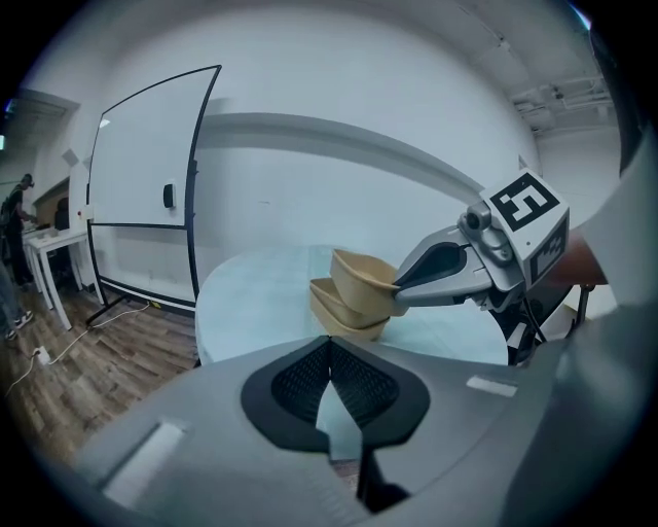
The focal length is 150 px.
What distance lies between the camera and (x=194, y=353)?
2.703ft

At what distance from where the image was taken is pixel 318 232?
3.376 feet

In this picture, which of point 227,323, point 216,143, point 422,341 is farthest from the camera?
point 216,143

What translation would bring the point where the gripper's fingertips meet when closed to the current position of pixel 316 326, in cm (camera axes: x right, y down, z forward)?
(-3.2, 7.1, 17.1)

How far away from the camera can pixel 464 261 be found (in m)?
0.134

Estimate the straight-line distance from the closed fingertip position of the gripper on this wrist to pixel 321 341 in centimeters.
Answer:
1.8

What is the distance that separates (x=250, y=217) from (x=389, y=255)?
1031 millimetres

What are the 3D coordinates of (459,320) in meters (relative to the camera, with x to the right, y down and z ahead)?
(0.369, 0.168, 0.347)

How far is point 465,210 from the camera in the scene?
112.5 cm

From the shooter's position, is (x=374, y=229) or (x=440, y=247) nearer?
(x=440, y=247)

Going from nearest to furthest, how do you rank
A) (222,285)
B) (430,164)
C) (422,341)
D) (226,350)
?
1. (226,350)
2. (422,341)
3. (222,285)
4. (430,164)

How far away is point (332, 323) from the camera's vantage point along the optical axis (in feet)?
0.809

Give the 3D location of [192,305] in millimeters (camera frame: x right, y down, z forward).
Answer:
(-812, 263, 736)

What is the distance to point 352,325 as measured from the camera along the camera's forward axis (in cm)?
22.5

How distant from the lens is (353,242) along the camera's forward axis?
1.078m

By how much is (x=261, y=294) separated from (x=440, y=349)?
414 millimetres

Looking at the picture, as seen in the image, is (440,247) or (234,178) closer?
(440,247)

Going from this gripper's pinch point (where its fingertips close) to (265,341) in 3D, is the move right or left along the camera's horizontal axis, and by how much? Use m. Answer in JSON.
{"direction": "left", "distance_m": 0.110}

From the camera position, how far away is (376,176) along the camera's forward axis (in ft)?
3.161

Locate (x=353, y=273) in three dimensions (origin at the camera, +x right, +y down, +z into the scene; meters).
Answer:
(0.030, 0.014, 0.185)

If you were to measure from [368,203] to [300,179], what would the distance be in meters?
0.479

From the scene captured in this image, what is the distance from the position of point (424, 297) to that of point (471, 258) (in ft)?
0.220

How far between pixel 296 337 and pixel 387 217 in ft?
3.406

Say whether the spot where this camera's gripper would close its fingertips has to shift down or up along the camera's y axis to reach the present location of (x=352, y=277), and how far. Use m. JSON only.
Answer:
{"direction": "up", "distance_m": 0.034}

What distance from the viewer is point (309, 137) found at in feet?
2.740

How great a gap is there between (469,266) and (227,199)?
1.184 m
